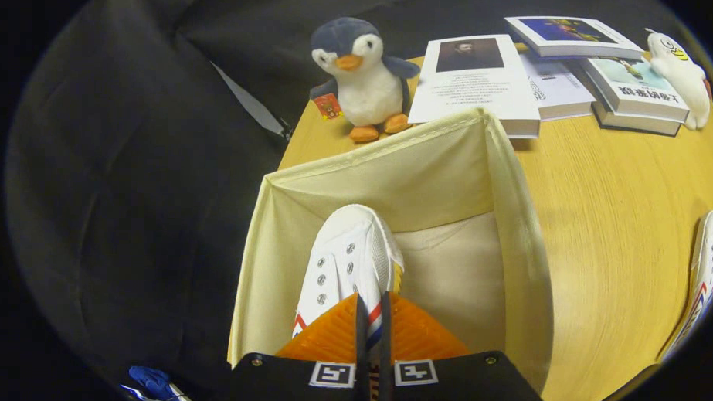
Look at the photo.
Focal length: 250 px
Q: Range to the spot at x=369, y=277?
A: 13.9cm
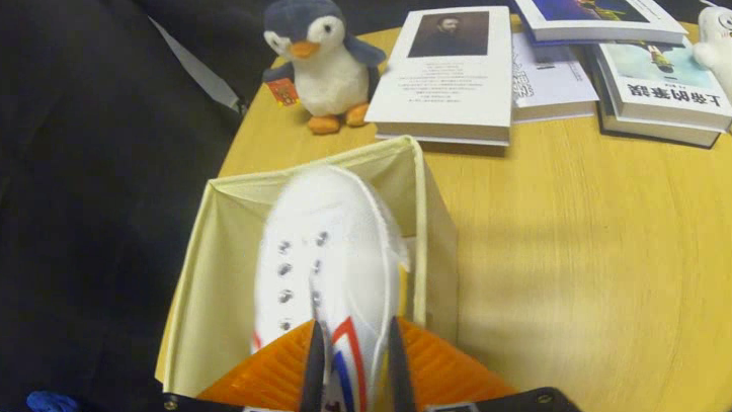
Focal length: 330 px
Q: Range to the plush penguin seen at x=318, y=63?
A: 39.6cm
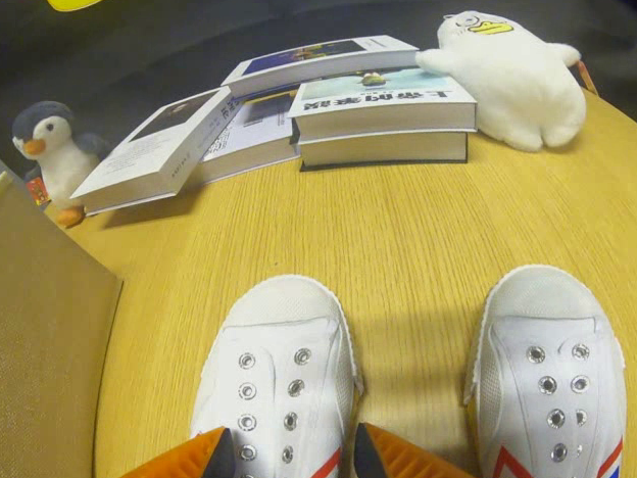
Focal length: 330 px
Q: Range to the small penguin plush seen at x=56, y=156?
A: 37.2cm
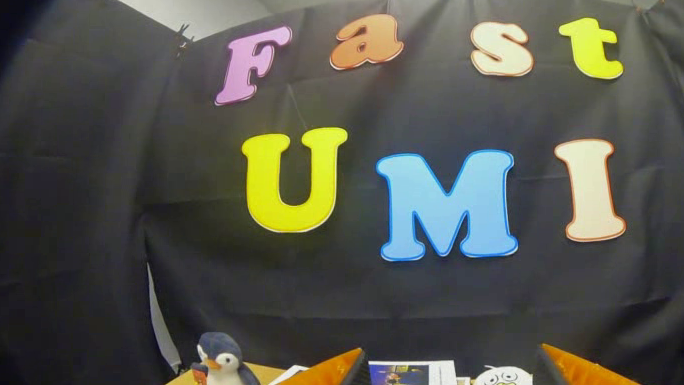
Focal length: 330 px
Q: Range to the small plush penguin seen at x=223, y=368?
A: 58.7cm
